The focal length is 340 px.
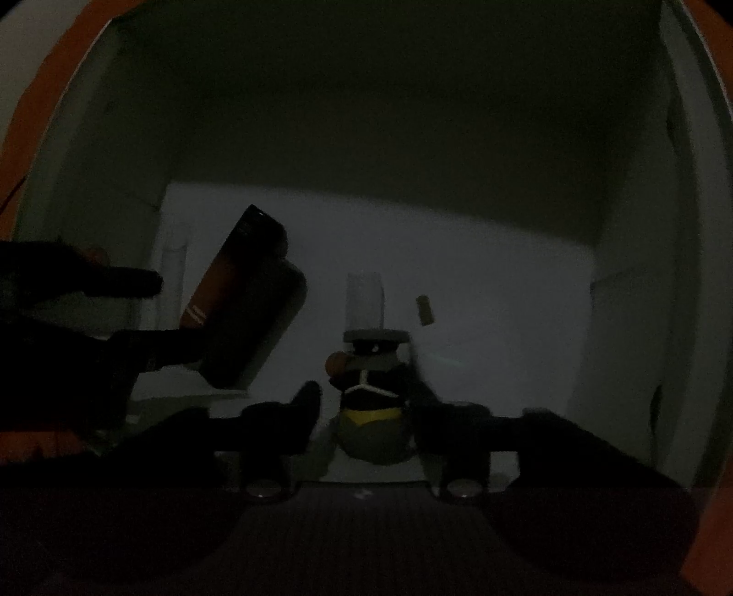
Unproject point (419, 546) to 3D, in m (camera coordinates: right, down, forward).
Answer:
(0.007, 0.035, 0.043)

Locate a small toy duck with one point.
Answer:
[371, 427]

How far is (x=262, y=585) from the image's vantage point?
0.034 metres

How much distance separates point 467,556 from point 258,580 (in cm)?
3.0

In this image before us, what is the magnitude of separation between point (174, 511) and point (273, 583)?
0.078ft

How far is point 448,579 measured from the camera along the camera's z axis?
3.6cm

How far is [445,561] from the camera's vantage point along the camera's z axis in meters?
0.039

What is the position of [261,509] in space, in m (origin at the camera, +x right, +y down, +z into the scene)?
(-0.019, 0.033, 0.050)

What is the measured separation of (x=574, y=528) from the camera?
0.041 metres

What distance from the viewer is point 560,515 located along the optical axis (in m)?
0.045

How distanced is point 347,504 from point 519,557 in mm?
30

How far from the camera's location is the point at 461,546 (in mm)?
42

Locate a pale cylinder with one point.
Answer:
[364, 298]

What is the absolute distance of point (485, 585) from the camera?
1.34 inches

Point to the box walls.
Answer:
(367, 115)

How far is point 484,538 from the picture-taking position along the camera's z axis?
0.141ft
